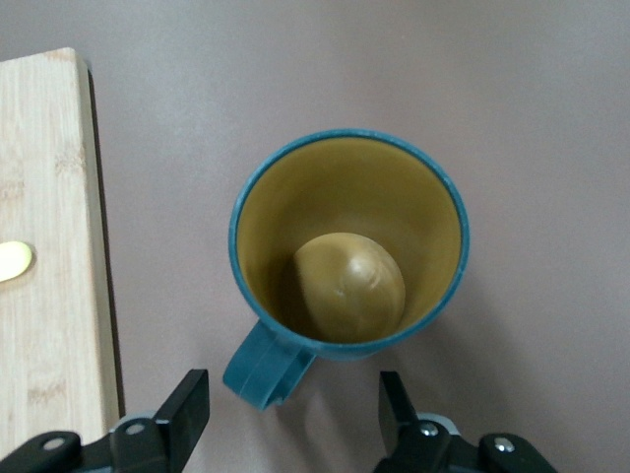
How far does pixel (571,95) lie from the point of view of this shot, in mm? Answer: 269 mm.
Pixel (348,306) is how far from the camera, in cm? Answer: 21.7 cm.
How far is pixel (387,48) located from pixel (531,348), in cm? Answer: 23.2 cm.
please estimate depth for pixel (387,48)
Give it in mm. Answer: 292 mm.
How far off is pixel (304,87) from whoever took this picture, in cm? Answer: 28.0 cm.
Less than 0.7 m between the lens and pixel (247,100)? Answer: Yes.
